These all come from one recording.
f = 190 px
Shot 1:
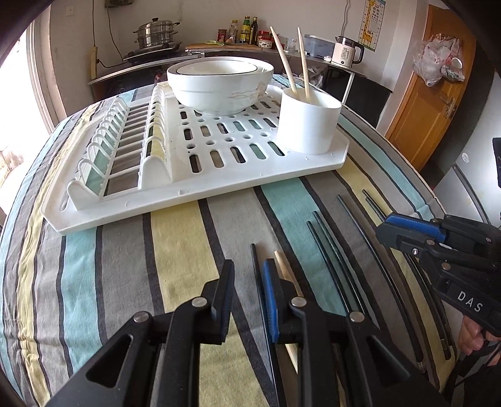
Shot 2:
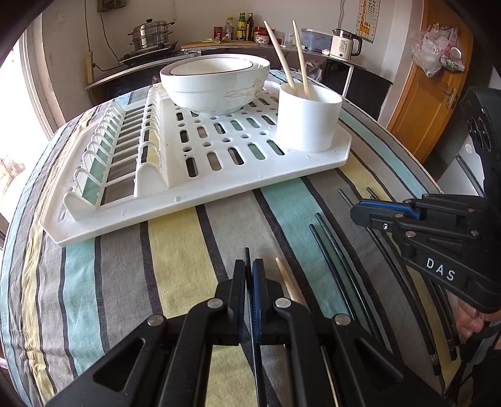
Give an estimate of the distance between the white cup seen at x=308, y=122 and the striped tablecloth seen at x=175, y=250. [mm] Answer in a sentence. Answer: The distance from the white cup seen at x=308, y=122 to the striped tablecloth seen at x=175, y=250 is 164 millimeters.
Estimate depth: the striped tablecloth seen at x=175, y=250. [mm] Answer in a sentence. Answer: The striped tablecloth seen at x=175, y=250 appears at a camera distance of 137 millimeters.
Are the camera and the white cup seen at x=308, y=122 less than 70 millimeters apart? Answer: no
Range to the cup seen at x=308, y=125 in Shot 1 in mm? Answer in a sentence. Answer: The cup seen at x=308, y=125 in Shot 1 appears at a camera distance of 173 millimeters.
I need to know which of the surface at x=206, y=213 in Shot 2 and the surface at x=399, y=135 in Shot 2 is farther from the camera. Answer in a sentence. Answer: Out of the surface at x=206, y=213 in Shot 2 and the surface at x=399, y=135 in Shot 2, the one further from the camera is the surface at x=399, y=135 in Shot 2.
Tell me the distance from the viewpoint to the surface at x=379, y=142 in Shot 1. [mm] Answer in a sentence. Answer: From the look of it, the surface at x=379, y=142 in Shot 1 is 284 millimeters from the camera.
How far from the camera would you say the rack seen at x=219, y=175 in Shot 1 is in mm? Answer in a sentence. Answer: The scene depth at the rack seen at x=219, y=175 in Shot 1 is 172 millimeters.
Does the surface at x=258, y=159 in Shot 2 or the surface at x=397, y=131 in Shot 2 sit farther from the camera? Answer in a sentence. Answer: Between the surface at x=258, y=159 in Shot 2 and the surface at x=397, y=131 in Shot 2, the more distant from the lens is the surface at x=397, y=131 in Shot 2.
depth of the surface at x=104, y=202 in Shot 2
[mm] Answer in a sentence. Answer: From the look of it, the surface at x=104, y=202 in Shot 2 is 151 millimeters from the camera.
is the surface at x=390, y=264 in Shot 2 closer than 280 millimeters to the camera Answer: yes
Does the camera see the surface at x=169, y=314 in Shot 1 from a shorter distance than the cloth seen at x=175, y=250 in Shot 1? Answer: yes
